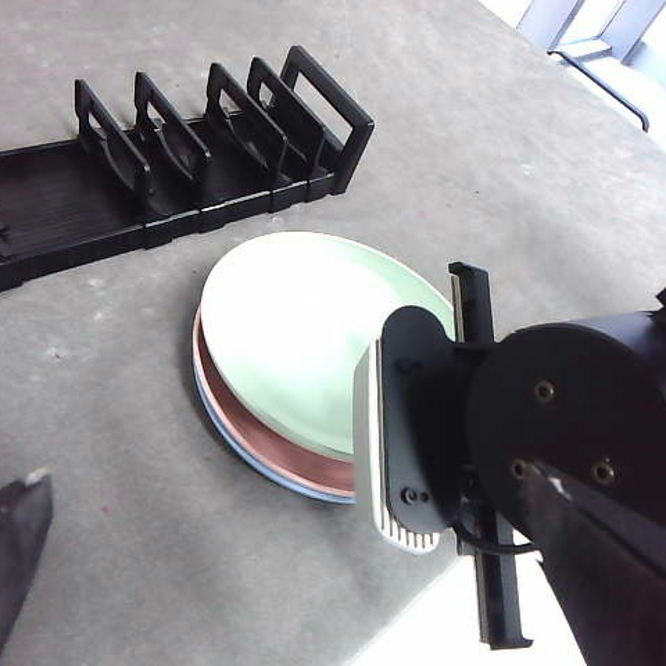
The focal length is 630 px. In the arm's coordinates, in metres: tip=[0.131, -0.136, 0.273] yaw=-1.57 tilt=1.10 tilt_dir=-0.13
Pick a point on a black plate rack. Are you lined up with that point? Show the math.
Black plate rack: pixel (45, 208)
Spot straight below the gripper: below the picture
Offset right in the picture ~ -0.135 m
Offset up in the picture ~ 0.331 m
Picture right, in the arm's axes = (cos(yaw), sin(yaw)) = (cos(-1.57), sin(-1.57)) = (0.001, -1.000)
Picture up, in the arm's axes = (-sin(yaw), cos(yaw)) = (1.000, 0.001)
Move = offset right * picture right + offset up * picture up = -0.135 * (0.001, -1.000) + 0.331 * (1.000, 0.001) = (0.331, 0.135) m
Goal = tip + move = (0.131, -0.136) + (0.331, 0.135) = (0.462, -0.001) m
Distance to move = sqrt(0.331**2 + 0.135**2) = 0.357 m
Lined up (within 0.02 m)? 0.357 >= 0.02, so no
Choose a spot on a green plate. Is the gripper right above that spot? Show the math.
Green plate: pixel (307, 335)
Spot straight below the gripper: below the picture
Offset right in the picture ~ 0.068 m
Offset up in the picture ~ 0.237 m
Picture right, in the arm's axes = (cos(yaw), sin(yaw)) = (cos(-1.57), sin(-1.57)) = (0.001, -1.000)
Picture up, in the arm's axes = (-sin(yaw), cos(yaw)) = (1.000, 0.001)
Move = offset right * picture right + offset up * picture up = 0.068 * (0.001, -1.000) + 0.237 * (1.000, 0.001) = (0.237, -0.068) m
Goal = tip + move = (0.131, -0.136) + (0.237, -0.068) = (0.368, -0.204) m
Distance to move = sqrt(0.237**2 + (-0.068)**2) = 0.247 m
Lined up (within 0.02 m)? 0.247 >= 0.02, so no
